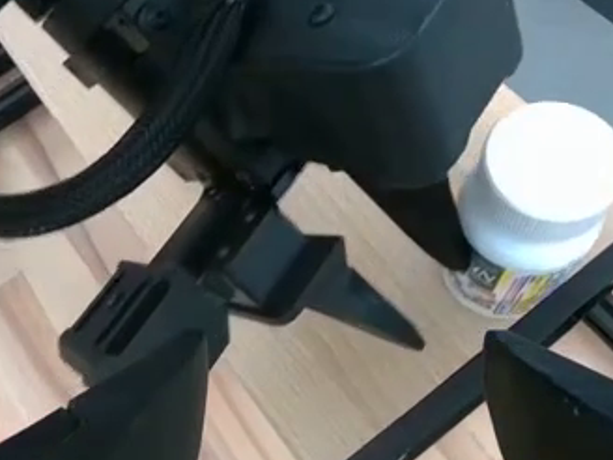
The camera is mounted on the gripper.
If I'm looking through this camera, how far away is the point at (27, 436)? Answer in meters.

0.065 meters

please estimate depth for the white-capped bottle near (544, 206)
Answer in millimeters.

192 millimeters

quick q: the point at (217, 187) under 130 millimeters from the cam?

No

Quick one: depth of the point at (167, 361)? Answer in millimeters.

89 millimeters

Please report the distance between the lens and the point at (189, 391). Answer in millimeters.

90 millimeters

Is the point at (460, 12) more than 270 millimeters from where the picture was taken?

No

